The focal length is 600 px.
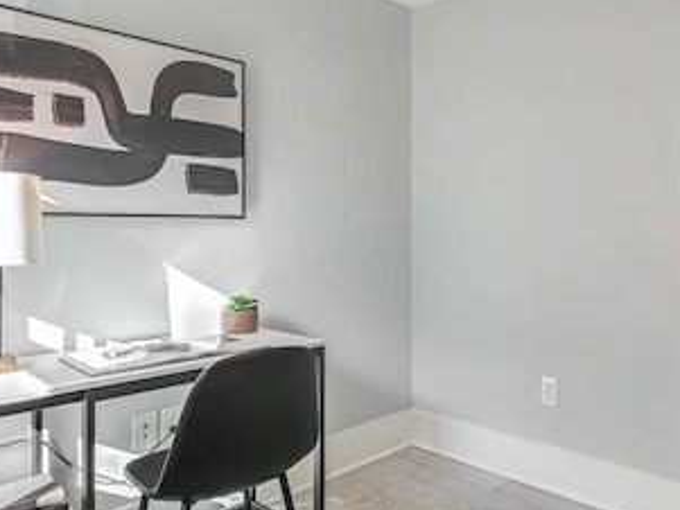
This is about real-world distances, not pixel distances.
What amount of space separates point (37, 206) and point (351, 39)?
166 centimetres

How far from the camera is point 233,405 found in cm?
175

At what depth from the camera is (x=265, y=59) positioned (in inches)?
105

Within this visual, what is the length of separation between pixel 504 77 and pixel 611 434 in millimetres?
1675

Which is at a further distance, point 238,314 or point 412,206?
point 412,206

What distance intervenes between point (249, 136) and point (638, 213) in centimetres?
165

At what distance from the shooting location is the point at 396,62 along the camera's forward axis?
313cm

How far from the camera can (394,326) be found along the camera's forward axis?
321cm

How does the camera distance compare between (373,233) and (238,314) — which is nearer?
(238,314)

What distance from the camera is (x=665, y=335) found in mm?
2206

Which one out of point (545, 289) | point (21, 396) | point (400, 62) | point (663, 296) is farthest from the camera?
point (400, 62)

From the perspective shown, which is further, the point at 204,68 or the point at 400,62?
the point at 400,62

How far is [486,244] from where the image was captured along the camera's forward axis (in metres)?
2.88

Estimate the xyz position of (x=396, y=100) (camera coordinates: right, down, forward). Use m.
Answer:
(0.32, -0.83, 3.15)

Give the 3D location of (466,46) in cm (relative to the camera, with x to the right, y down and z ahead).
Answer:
(65, -106, 290)

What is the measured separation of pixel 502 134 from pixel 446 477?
1.64 meters

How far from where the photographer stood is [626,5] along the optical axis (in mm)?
2215

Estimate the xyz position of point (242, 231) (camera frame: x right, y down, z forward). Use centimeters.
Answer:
(-37, -11, 265)

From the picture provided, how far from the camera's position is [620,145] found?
229 centimetres

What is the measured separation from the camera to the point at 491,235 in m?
2.86

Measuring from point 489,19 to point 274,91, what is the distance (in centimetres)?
109

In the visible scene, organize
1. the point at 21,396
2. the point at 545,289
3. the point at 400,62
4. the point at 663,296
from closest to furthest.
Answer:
1. the point at 21,396
2. the point at 663,296
3. the point at 545,289
4. the point at 400,62

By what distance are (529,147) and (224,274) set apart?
143 cm
